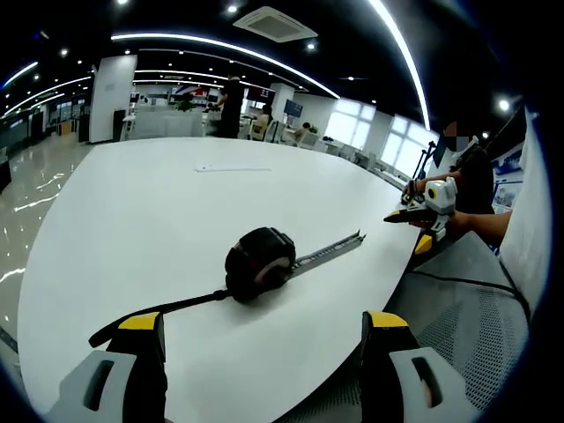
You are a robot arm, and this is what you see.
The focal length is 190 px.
* **distance from the tape measure at (x=257, y=261) to the spot at pixel (x=150, y=285):** 14.7 cm
* **less depth (the tape measure at (x=257, y=261) vs the spot at pixel (x=195, y=268)):** the tape measure at (x=257, y=261)
* **estimated 3D distance, the spot at pixel (x=171, y=198) to the spot at pixel (x=195, y=268):** 20.8 cm
* **spatial distance the spot at pixel (x=309, y=157) to the spot at pixel (x=290, y=91):** 656.2 cm
* **more distant: the spot at pixel (x=309, y=157) or the spot at pixel (x=290, y=91):** the spot at pixel (x=290, y=91)
